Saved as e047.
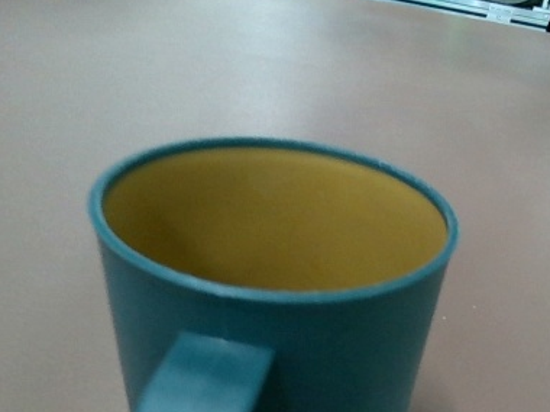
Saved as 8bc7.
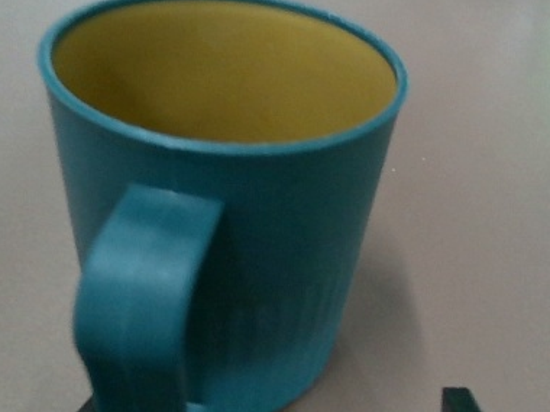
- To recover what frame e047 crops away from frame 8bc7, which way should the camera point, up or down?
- Down
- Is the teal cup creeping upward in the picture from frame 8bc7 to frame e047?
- No
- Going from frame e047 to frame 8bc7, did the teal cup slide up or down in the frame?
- Up
